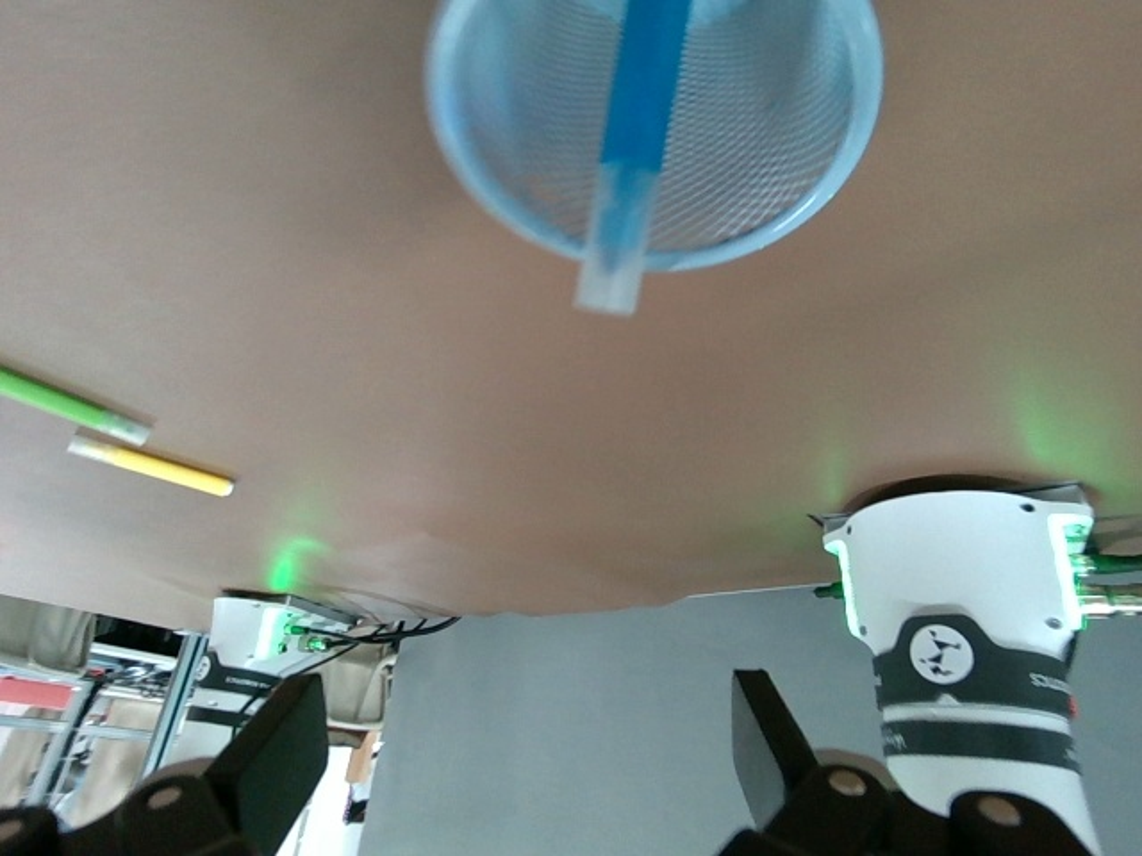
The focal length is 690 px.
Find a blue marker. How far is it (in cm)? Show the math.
Pixel: (634, 150)
Opposite edges: (602, 148), (663, 159)
Size in the image = sqrt((663 - 602)^2 + (159 - 148)^2) = 62 px
Physical size ≈ 1.5 cm
Distance = focal length * physical size / size in the image = 690 * 1.5 / 62 = 16.7 cm
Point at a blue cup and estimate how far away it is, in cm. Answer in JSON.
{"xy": [784, 170], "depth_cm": 16.5}
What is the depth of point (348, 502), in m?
0.665
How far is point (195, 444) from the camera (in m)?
0.574
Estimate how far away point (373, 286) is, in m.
0.357
